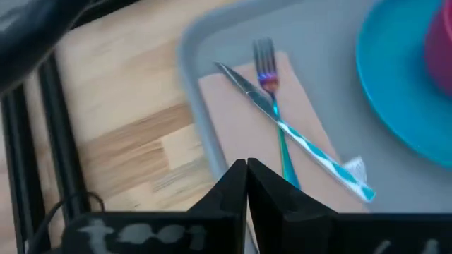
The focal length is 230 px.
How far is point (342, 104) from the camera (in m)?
0.278
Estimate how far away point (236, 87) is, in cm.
29.4
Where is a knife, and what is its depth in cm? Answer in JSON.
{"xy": [357, 186], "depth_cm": 24.2}
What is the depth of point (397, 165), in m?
0.253
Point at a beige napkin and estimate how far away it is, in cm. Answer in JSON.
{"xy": [245, 129], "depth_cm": 27.3}
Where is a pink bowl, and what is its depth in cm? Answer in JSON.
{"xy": [438, 39], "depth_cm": 21.3}
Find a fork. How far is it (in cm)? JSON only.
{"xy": [263, 45], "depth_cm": 31.1}
